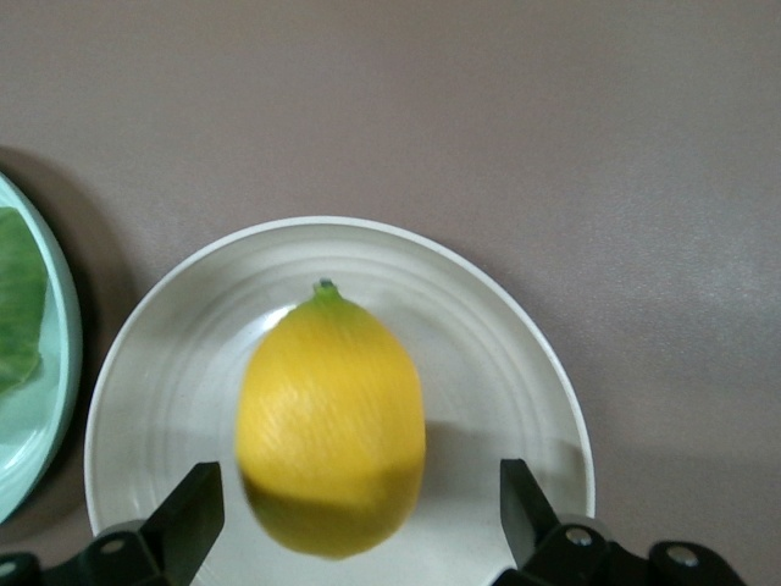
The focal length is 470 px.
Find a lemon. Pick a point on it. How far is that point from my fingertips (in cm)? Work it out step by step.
Where the fingertips would meet: pixel (362, 466), depth ~ 16.4 cm
Lemon: pixel (332, 424), depth ~ 13.0 cm
Ahead = object depth - fingertip depth = 13.0 - 16.4 = -3.4 cm
Right of the fingertips ~ -0.6 cm
Down from the fingertips ~ -2.4 cm
Straight-line distance = sqrt(ahead**2 + right**2 + down**2) = sqrt((-3.4)**2 + (-0.6)**2 + (-2.4)**2) = 4.2 cm
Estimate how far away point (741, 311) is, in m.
0.17
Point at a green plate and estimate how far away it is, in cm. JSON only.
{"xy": [37, 409], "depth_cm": 20.1}
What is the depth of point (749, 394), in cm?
17.4
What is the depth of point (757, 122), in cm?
17.2
